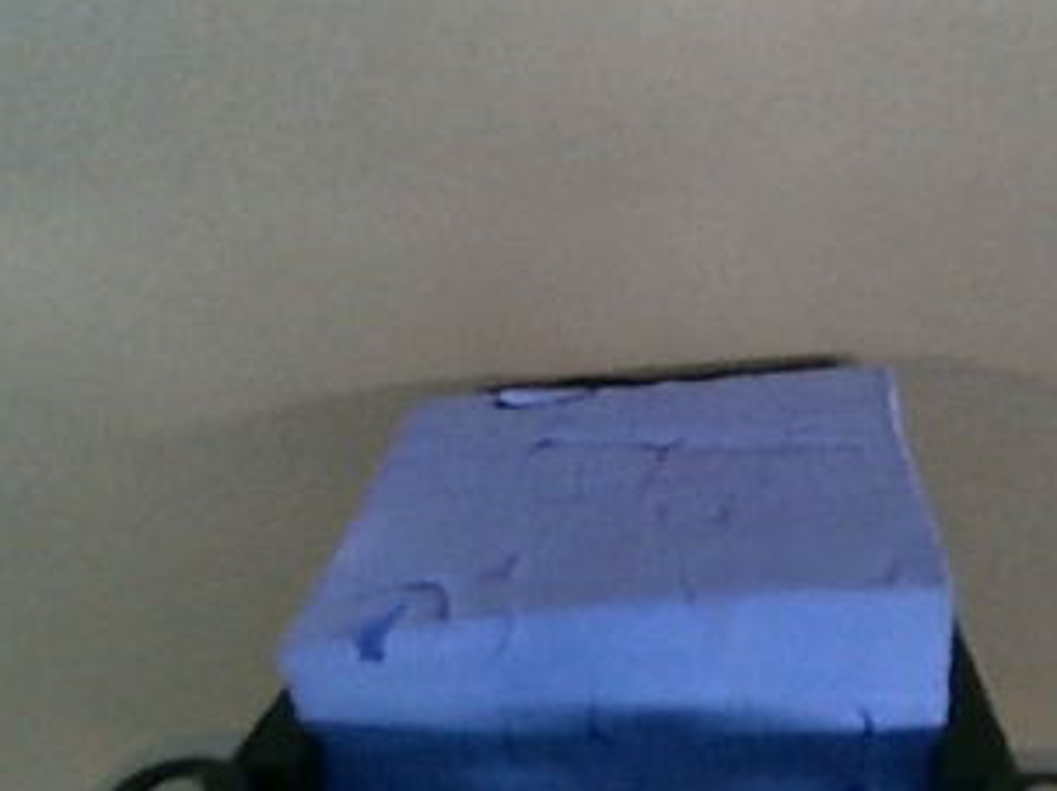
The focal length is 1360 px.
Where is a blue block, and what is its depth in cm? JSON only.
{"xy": [621, 649], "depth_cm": 11.8}
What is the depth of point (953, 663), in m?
0.143
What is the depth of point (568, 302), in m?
0.181
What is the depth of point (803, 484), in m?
0.139
